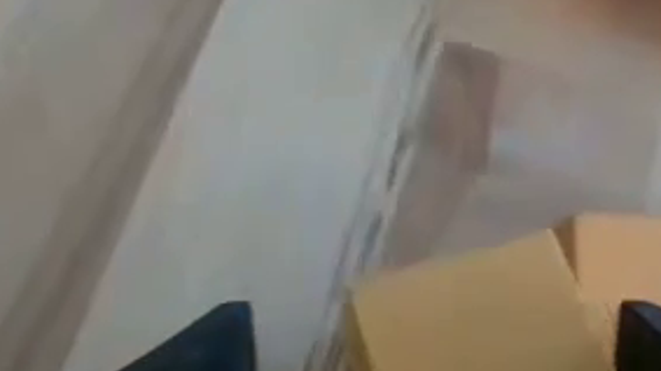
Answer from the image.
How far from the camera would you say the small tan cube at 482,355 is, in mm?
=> 97 millimeters
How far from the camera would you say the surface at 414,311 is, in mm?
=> 98 millimeters
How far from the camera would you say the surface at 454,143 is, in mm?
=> 139 millimeters
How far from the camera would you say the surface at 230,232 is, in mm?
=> 133 millimeters
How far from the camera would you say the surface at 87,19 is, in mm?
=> 147 millimeters
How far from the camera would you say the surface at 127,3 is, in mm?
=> 148 millimeters
